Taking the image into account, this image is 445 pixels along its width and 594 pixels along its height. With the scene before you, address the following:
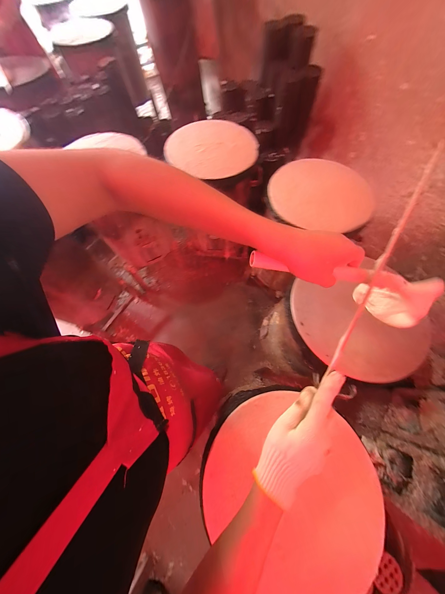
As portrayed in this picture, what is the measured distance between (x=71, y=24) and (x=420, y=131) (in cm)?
200.9

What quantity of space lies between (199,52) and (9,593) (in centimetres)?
241.2

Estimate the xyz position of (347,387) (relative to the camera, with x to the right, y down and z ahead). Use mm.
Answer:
(381, 275, 592)

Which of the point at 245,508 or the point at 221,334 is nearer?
the point at 245,508

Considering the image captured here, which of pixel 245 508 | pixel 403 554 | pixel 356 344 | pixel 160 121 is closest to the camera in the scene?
pixel 245 508

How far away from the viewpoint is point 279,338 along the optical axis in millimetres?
709

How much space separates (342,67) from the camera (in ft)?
3.10

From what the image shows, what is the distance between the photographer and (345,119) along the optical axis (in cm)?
103.3

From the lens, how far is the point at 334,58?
37.47 inches

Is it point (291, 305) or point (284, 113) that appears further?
point (284, 113)

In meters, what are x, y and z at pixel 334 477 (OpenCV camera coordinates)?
(0.245, 0.395, 0.425)

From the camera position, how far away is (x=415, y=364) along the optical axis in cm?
49.1

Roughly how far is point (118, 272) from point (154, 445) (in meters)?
1.46

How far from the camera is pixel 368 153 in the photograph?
101.6 centimetres

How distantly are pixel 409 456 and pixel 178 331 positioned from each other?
1.23m

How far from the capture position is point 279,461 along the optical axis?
0.25m

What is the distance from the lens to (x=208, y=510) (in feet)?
1.31

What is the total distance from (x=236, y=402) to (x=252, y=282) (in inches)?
40.19

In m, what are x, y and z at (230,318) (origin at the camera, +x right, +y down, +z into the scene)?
(0.057, 0.157, 1.412)

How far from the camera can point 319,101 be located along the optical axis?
3.733ft

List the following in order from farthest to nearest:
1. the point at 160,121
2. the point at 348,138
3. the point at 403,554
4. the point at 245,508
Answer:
the point at 160,121 → the point at 348,138 → the point at 403,554 → the point at 245,508

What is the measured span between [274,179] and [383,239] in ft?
2.67
